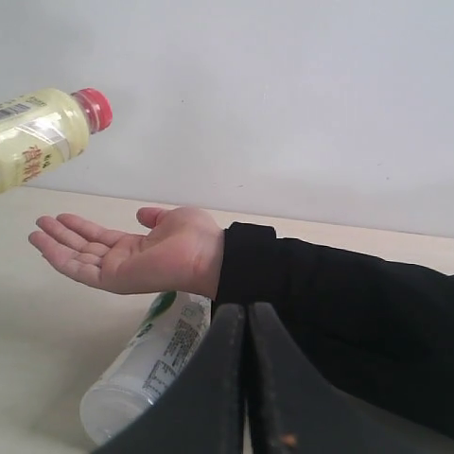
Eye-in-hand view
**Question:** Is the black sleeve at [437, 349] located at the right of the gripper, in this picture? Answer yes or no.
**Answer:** Yes.

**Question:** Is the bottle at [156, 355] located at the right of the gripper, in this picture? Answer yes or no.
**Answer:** No.

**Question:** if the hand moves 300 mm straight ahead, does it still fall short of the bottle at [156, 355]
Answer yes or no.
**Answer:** No.

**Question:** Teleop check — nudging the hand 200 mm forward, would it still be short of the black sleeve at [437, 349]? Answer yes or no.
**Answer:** No.

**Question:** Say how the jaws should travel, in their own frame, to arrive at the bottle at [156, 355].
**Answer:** 59 mm left, 140 mm down, 175 mm forward.

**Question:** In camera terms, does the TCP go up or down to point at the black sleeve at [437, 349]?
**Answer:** down

